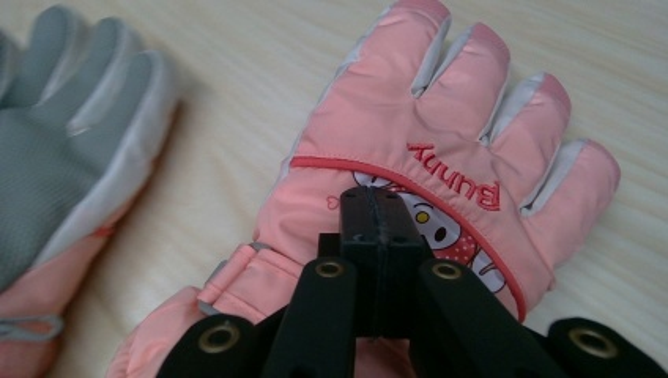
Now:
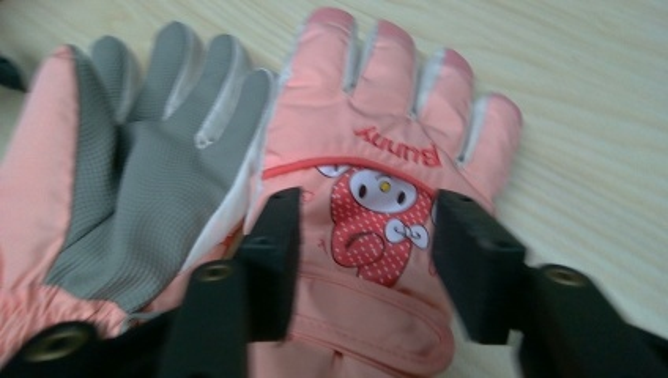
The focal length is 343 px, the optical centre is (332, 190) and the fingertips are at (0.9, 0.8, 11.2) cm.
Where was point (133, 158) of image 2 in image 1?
out of view
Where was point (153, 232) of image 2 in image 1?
[2, 219]
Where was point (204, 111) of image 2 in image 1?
[83, 96]
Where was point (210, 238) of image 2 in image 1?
[76, 229]
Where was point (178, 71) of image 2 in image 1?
[59, 57]
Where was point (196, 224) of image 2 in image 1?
[57, 213]
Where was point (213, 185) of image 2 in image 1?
[83, 172]
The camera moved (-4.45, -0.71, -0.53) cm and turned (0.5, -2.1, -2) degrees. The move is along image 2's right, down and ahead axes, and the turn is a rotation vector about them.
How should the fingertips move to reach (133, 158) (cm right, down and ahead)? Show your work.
Same point in image 1: out of view, so can't triangulate
Depth by eye ≈ 14.0 cm
Right of the camera = (x - centre x) * depth / focal length = (133 - 332) * 14.0 / 343 = -8.1 cm
Down from the camera = (y - centre y) * depth / focal length = (158 - 190) * 14.0 / 343 = -1.3 cm
From the fingertips = (right, down, depth) - fingertips = (-8.1, -1.3, 14.0) - (0.9, 0.8, 11.2) = (-9.0, -2.1, 2.8) cm
Between the fingers? no
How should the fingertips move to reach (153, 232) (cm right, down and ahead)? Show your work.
Same point in image 1: (2, 219)
Lens distortion: small
With the camera's turn undone = (2, 219) rotated by (-0.5, 2.1, 2) degrees = (24, 210)
Shift in x = 24 - 153 = -129 px
Pixels from centre = 24 - 332 = -308 px
Depth = (focal length * move right - pixels from centre * move ahead) / shift = (343 * (-4.45) - (-308) * (-0.53)) / (-129) = (-1526.35 - 163.24) / (-129) = -1689.59 / (-129) = 13.1 cm
Right of the camera = (x - centre x) * depth / focal length = (153 - 332) * 13.1 / 343 = -6.8 cm
Down from the camera = (y - centre y) * depth / focal length = (232 - 190) * 13.1 / 343 = 1.6 cm
From the fingertips = (right, down, depth) - fingertips = (-6.8, 1.6, 13.1) - (0.9, 0.8, 11.2) = (-7.7, 0.8, 1.9) cm
Between the fingers? no
